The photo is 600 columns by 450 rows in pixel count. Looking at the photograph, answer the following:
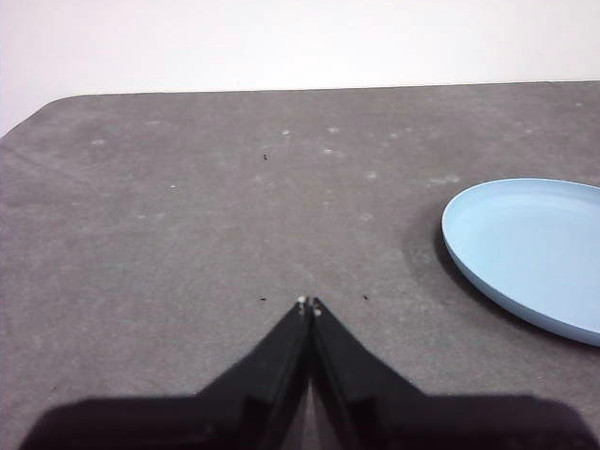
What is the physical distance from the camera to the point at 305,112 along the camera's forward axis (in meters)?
0.654

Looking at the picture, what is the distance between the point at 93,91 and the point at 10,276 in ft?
1.625

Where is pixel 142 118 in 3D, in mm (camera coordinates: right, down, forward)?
(-227, -154, 636)

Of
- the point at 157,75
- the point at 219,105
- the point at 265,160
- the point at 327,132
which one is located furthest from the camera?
the point at 157,75

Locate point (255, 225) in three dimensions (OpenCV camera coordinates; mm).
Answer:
(-40, 0, 393)

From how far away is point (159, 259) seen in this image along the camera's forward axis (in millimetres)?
351

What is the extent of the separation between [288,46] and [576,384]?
25.25 inches

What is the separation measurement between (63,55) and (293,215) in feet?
1.789

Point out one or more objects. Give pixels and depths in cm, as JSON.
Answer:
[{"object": "plate", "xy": [537, 254], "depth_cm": 34.1}]

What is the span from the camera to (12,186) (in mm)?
460

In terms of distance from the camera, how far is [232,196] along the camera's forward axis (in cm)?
43.9

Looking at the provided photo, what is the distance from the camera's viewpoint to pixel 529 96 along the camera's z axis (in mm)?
703

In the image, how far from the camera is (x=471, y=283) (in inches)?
11.96

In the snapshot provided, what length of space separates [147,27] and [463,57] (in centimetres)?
52.9

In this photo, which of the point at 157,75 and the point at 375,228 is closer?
the point at 375,228

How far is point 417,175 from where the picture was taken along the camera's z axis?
476 mm

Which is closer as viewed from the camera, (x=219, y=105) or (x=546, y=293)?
(x=546, y=293)

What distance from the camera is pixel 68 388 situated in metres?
0.250
